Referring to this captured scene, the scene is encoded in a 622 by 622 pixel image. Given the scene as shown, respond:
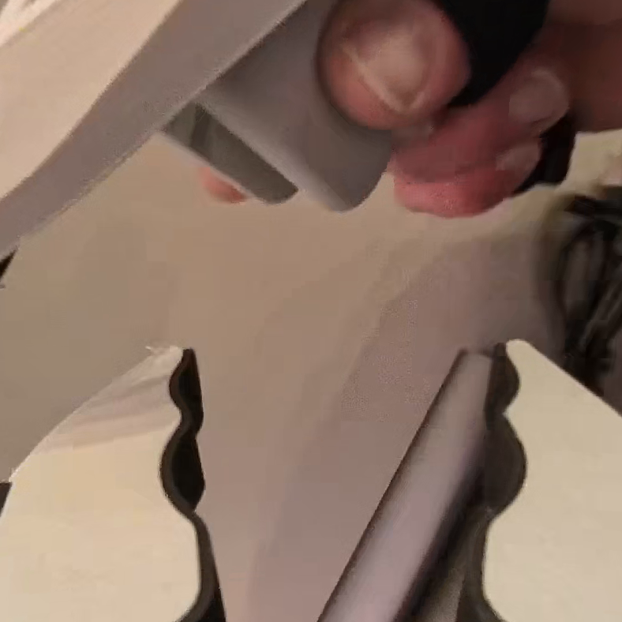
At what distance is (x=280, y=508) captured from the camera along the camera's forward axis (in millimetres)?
233

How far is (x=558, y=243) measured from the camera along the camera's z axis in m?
0.227

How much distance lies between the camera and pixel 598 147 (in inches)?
9.24

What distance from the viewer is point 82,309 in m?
0.303

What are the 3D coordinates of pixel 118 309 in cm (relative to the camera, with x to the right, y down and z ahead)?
(-8.6, 0.1, 29.5)

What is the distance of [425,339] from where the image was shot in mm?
233

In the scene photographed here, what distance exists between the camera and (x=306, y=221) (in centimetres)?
27.1

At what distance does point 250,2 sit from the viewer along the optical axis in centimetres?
8.5

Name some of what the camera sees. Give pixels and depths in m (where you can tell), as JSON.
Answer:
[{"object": "slim grey USB hub", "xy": [415, 511], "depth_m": 0.197}, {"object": "coiled black USB cable", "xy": [603, 290]}, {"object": "grey table", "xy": [284, 298], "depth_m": 0.263}]

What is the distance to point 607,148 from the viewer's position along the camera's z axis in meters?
0.233

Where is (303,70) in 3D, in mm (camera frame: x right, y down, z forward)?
(-1, -36, 105)
